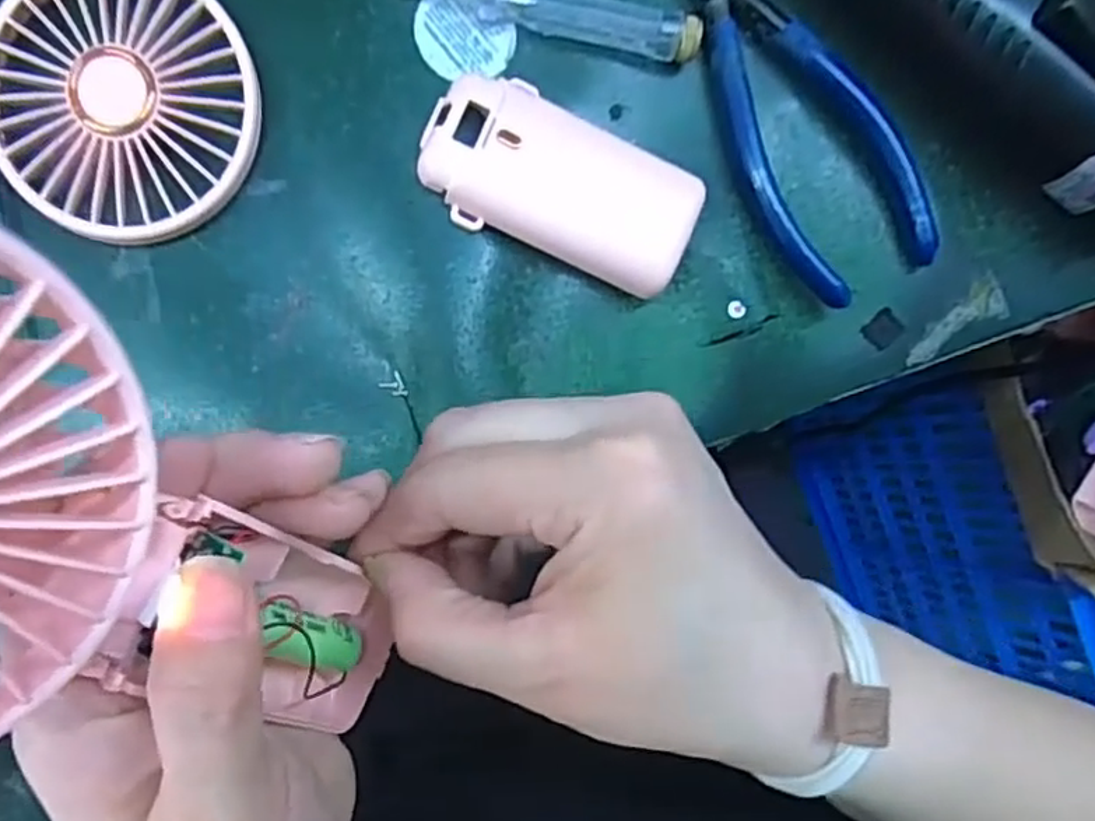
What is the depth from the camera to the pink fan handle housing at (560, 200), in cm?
28.3
